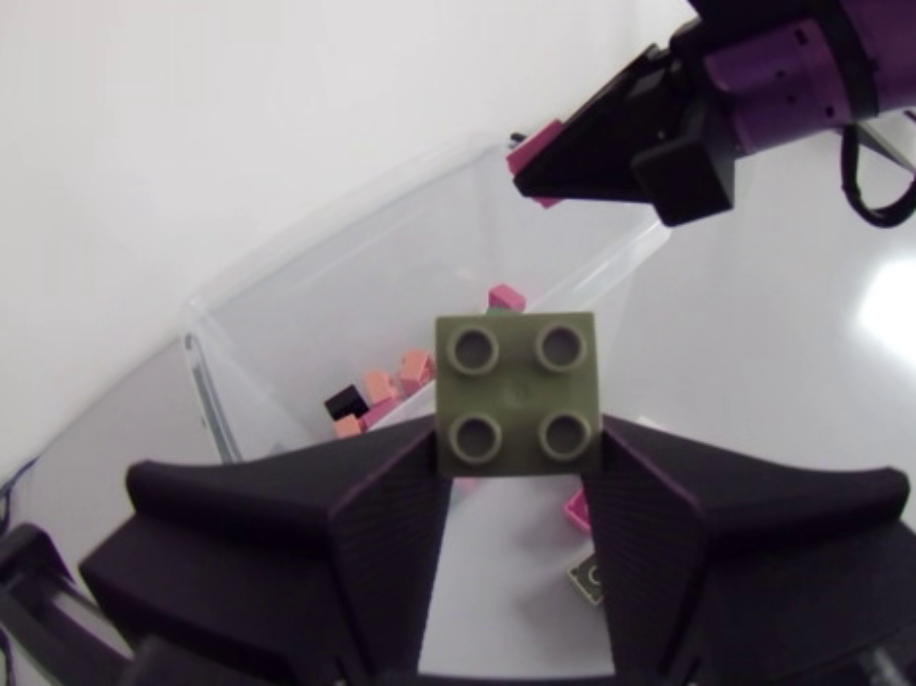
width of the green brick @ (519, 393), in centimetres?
Roughly 3 cm.
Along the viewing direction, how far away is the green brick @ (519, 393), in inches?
Roughly 3 in.
